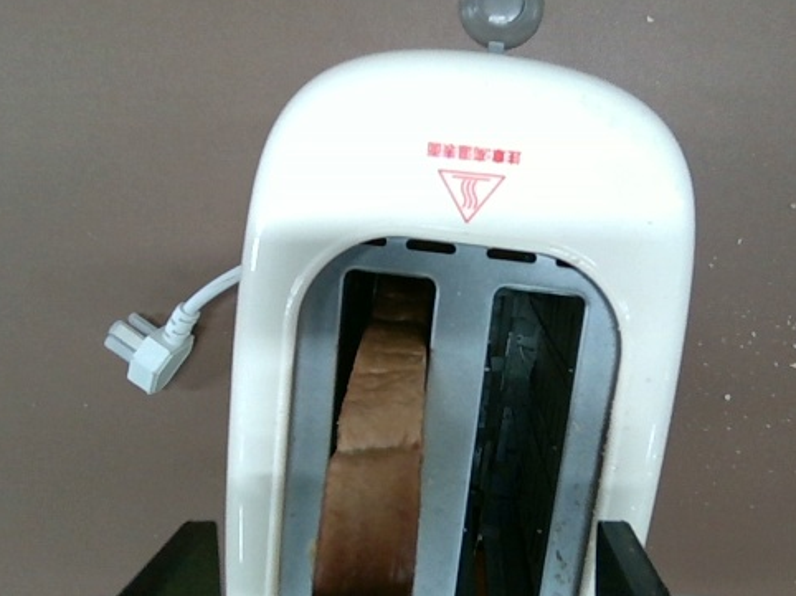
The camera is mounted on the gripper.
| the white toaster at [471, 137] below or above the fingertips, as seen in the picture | above |
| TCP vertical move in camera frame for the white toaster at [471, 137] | up |
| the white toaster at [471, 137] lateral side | right |
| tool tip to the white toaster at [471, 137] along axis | 0.8 centimeters |
